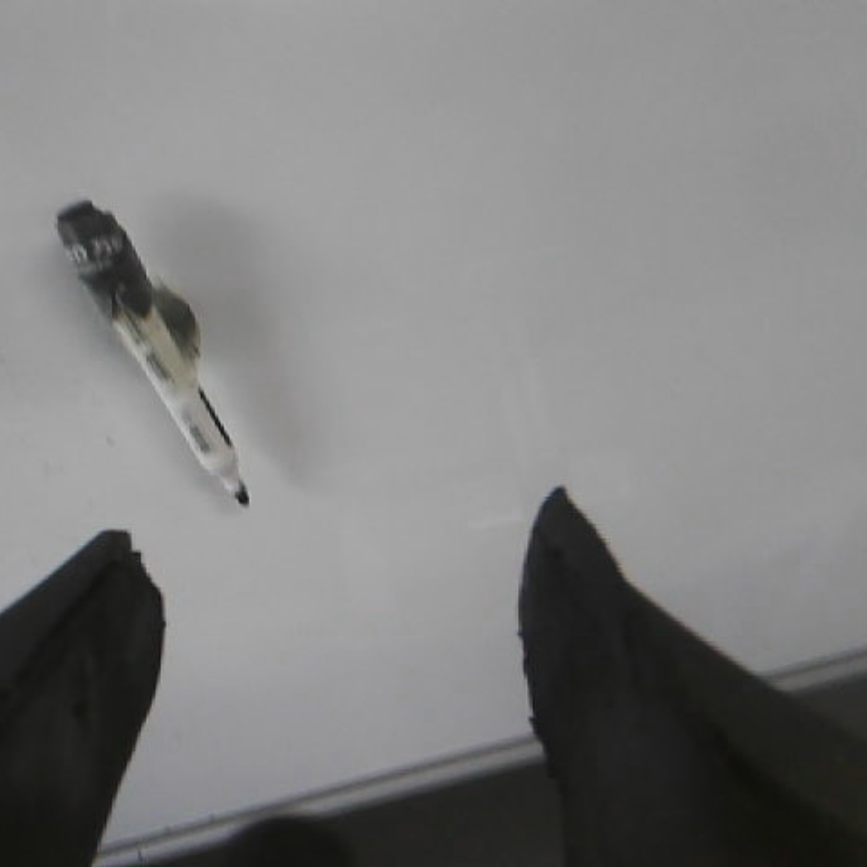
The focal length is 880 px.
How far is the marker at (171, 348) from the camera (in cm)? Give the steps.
Physical size: about 10.4 cm
Endpoints: (77, 205), (230, 439)
Apparent size = sqrt((230 - 77)^2 + (439 - 205)^2) = 280 px
Depth = focal length * physical size / apparent size = 880 * 10.4 / 280 = 32.7 cm
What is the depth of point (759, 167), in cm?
35.4
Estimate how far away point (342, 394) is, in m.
0.36
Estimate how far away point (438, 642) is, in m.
0.42
